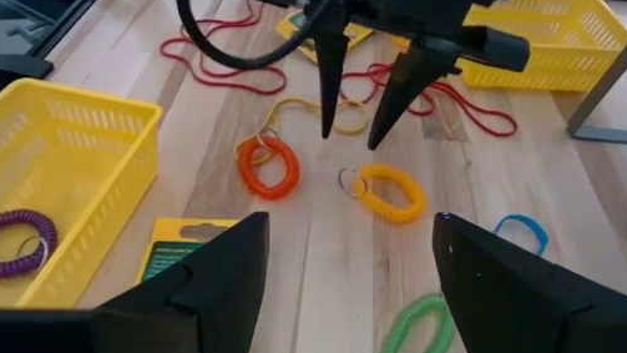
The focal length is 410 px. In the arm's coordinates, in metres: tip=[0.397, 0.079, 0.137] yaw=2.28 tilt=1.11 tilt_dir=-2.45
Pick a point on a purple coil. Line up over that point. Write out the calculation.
Purple coil: pixel (8, 242)
Where the gripper would land: below the image
Error right in the image ≈ -0.202 m
Error up in the image ≈ 0.075 m
Image right, in the arm's axes = (cos(yaw), sin(yaw)) = (cos(2.28), sin(2.28)) = (-0.651, 0.759)
Image up, in the arm's axes = (-sin(yaw), cos(yaw)) = (-0.759, -0.651)
Move = error right × image right + error up × image up = -0.202 × (-0.651, 0.759) + 0.075 × (-0.759, -0.651) = (0.075, -0.202) m
Goal = tip + move = (0.397, 0.079) + (0.075, -0.202) = (0.472, -0.123) m
Length of the move = √(0.075² + (-0.202)²) = 0.215 m
Lined up to begin with (within 0.02 m)? 0.215 ≥ 0.02, so no
